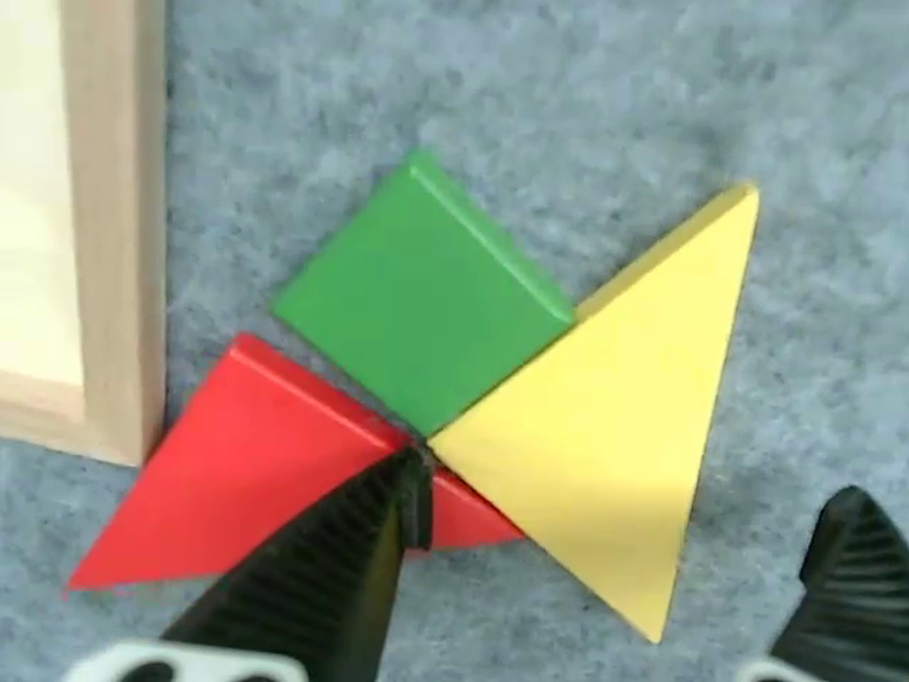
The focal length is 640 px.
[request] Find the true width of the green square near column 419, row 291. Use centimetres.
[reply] 3.5 cm
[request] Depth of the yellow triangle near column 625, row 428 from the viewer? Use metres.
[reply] 0.109 m
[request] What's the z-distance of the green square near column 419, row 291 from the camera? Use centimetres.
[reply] 9.8 cm
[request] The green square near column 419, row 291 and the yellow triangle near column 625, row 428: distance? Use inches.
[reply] 1.7 in
